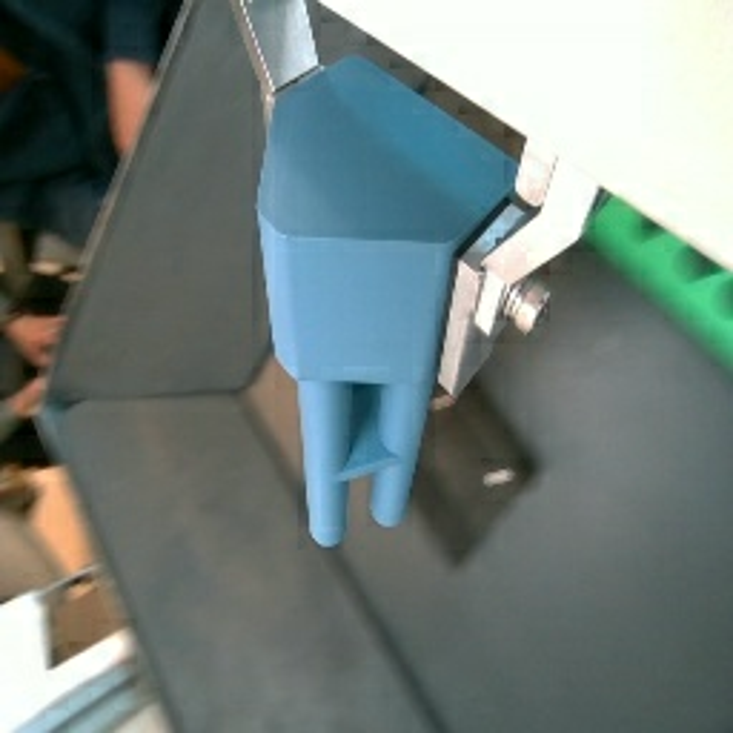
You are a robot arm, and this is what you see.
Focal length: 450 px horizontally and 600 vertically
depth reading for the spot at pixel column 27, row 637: 446 millimetres
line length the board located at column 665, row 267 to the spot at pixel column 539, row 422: 142 millimetres
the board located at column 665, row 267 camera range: 326 millimetres
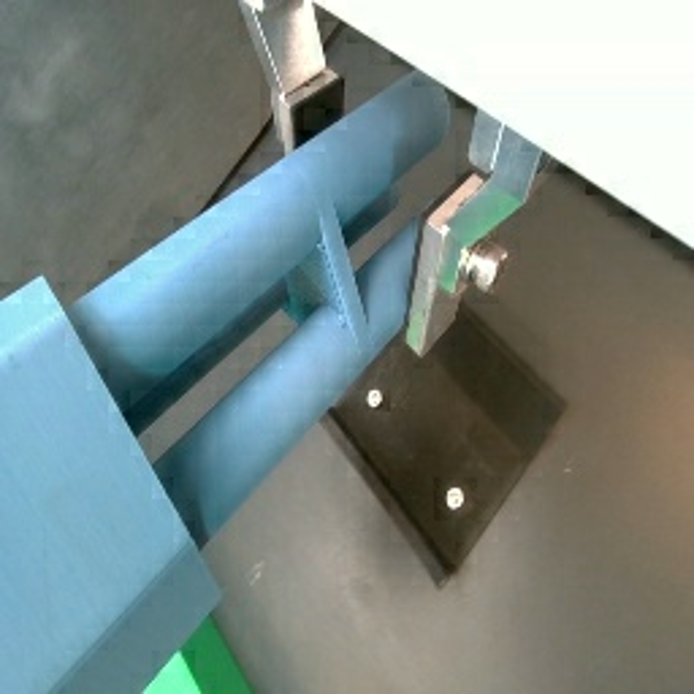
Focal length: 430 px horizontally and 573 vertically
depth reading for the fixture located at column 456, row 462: 285 millimetres
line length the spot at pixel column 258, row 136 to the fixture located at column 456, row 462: 299 millimetres
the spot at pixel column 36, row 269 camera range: 381 millimetres
